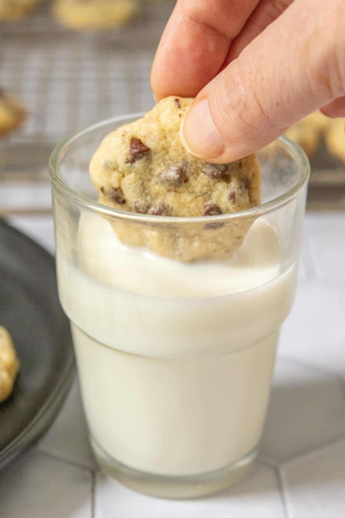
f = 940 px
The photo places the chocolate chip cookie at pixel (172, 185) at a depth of 24 cm.
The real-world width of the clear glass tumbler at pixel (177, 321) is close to 6 cm.
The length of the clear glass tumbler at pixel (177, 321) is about 10 cm.
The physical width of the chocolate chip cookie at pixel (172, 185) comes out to 4 cm.
